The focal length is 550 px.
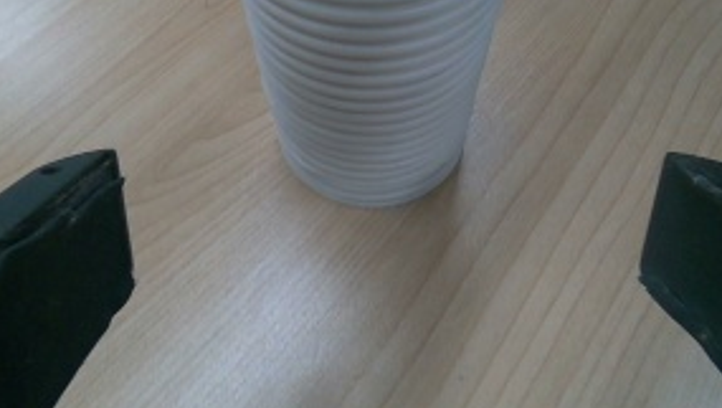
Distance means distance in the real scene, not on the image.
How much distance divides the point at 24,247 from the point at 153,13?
21.1 cm

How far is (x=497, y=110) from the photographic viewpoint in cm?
21.8

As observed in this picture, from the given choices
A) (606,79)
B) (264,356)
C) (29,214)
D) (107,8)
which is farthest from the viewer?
(107,8)

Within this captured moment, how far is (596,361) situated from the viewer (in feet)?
0.570

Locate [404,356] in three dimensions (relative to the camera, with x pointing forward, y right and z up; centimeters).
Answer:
(17.5, 1.3, -4.7)

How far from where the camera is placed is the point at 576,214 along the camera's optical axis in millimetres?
197

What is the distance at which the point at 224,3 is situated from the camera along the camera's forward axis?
0.247 meters

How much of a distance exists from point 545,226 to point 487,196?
0.023 m

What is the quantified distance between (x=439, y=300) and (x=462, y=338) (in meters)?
0.014

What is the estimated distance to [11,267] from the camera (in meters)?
0.060

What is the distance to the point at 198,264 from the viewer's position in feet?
0.620

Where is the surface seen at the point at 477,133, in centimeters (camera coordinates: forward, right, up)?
(21.3, 4.5, 2.8)

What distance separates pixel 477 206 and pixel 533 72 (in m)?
0.070

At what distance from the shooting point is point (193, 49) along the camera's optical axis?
0.234m

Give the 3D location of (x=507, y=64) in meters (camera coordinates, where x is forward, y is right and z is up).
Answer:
(0.229, 0.062, 0.059)

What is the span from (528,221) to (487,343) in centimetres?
4.7

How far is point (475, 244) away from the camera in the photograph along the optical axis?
0.192 m

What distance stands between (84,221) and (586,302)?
15.8 cm

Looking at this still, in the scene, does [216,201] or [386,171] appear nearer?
[386,171]

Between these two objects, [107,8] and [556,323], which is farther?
[107,8]

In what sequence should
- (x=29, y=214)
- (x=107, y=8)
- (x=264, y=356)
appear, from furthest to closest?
(x=107, y=8)
(x=264, y=356)
(x=29, y=214)

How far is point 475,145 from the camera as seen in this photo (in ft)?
0.691

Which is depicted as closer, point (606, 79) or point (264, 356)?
point (264, 356)
